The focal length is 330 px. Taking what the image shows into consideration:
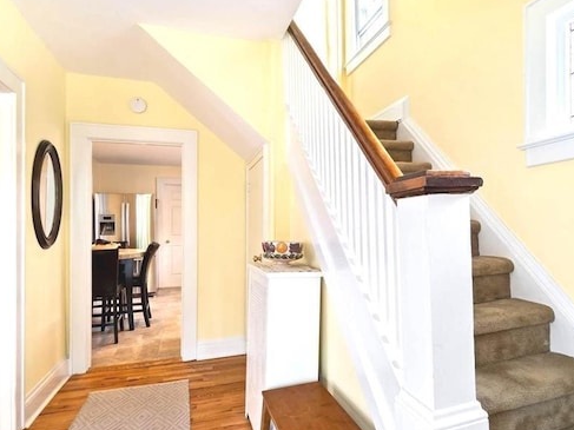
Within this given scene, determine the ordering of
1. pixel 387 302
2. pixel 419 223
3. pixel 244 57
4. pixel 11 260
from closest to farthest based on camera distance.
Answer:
pixel 419 223 < pixel 387 302 < pixel 11 260 < pixel 244 57

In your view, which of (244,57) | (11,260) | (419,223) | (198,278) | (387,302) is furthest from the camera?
(198,278)

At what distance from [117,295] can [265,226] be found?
2294mm

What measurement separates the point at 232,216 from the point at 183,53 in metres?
1.52

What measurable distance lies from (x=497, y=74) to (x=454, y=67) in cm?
39

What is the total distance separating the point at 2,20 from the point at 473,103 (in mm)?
2884

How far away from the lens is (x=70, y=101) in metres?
3.17

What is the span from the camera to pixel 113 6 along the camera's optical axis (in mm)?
2261

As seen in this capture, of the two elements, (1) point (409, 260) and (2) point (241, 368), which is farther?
(2) point (241, 368)

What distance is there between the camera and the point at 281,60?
2.72 meters

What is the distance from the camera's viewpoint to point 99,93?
3.24 metres

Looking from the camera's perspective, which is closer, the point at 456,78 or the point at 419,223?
the point at 419,223

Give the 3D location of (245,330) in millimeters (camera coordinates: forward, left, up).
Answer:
(3376, 405, -1170)

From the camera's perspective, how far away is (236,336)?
337 centimetres

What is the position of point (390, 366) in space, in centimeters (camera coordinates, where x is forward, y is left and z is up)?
(111, -36, -52)

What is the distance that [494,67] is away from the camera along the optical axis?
76.5 inches

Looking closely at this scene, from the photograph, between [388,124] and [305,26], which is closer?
[388,124]

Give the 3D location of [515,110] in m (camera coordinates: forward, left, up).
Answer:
(1.80, -1.29, 0.59)

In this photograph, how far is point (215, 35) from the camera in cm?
260

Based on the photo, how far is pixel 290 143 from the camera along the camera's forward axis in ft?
8.17

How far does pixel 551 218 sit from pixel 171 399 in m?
2.66

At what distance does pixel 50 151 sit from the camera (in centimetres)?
269

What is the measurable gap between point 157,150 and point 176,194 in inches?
65.5
